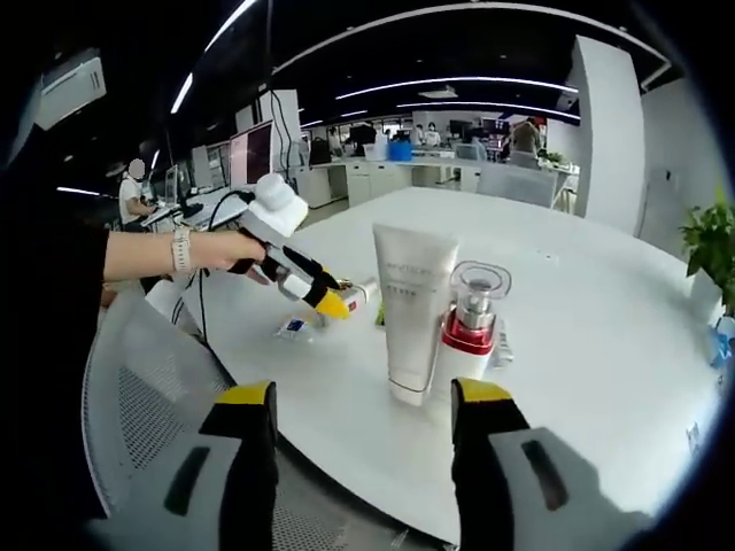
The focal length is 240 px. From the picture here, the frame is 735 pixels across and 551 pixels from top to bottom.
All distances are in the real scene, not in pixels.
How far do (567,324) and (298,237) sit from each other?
2.296 ft

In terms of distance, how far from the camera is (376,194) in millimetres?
2836

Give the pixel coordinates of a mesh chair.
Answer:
(149, 403)

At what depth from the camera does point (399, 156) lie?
103.53 inches

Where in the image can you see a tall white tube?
[408,310]

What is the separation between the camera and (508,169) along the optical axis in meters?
1.003

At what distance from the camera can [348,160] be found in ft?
10.435

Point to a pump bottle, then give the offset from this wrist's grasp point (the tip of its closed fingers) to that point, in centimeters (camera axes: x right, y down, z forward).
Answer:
[470, 327], offset (5.6, -2.2, 1.5)

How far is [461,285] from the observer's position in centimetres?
13.9

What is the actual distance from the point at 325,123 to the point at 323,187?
2528 millimetres

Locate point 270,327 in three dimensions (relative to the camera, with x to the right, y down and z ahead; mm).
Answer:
(-151, 83, 360)

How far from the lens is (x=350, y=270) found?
0.493 m

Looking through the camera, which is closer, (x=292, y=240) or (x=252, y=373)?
(x=252, y=373)

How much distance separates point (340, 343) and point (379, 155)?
288.6cm

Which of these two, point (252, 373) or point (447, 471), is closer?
point (447, 471)

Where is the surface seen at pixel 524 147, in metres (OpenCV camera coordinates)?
(2.448, -1.968, 2.738)

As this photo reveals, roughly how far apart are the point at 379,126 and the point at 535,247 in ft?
17.782

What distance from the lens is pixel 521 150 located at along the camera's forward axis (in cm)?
275.4

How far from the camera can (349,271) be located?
19.27 inches
